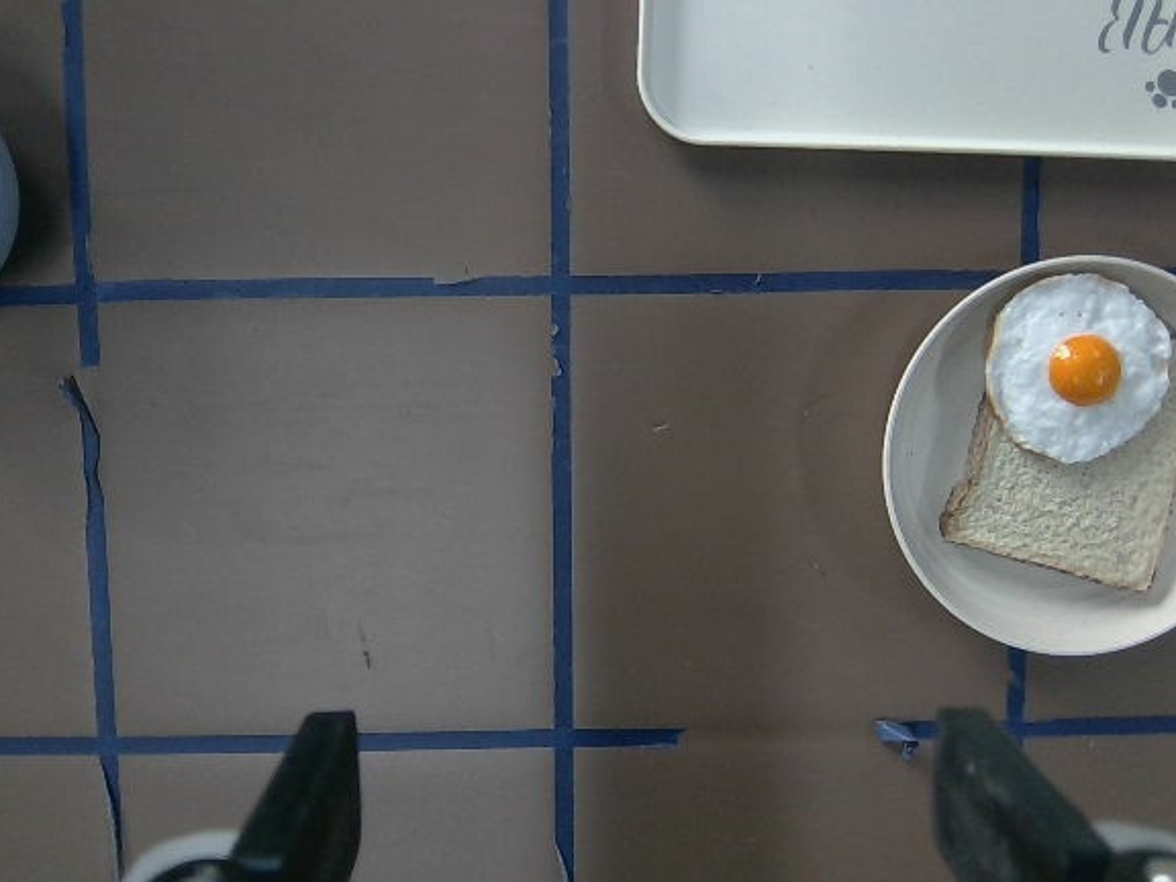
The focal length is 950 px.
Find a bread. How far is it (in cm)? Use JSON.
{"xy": [1087, 519], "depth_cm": 47.3}
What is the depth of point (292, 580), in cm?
49.1
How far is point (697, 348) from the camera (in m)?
0.484
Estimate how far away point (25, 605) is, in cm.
48.9
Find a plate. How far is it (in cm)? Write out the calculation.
Pixel: (1034, 607)
Edge pixels: (1047, 260), (1047, 652)
Apparent size = 652 - 260 = 392 px
Real size ≈ 19.5 cm
Depth = focal length · real size / apparent size = 950 · 19.5 / 392 = 47.3 cm
